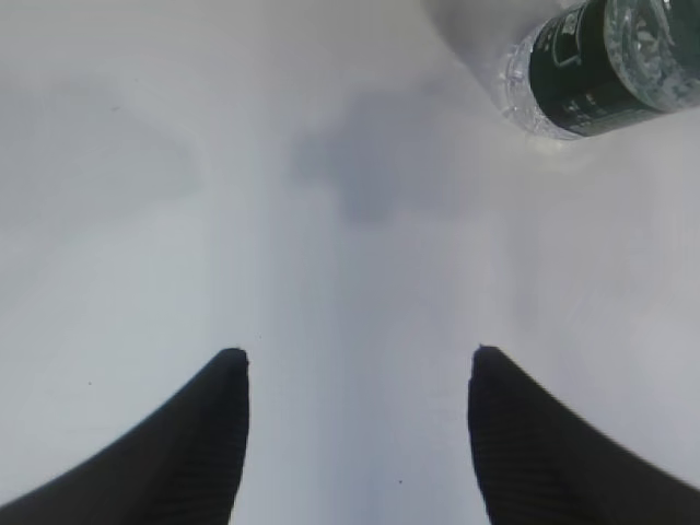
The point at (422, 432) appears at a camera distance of 263 mm.
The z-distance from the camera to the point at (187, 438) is 81 mm.
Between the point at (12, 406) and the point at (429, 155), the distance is 213 mm.
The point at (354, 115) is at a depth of 248 mm.
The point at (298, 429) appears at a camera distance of 252 mm.
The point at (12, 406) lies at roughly 228 mm from the camera.
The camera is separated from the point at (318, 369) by 252 mm.
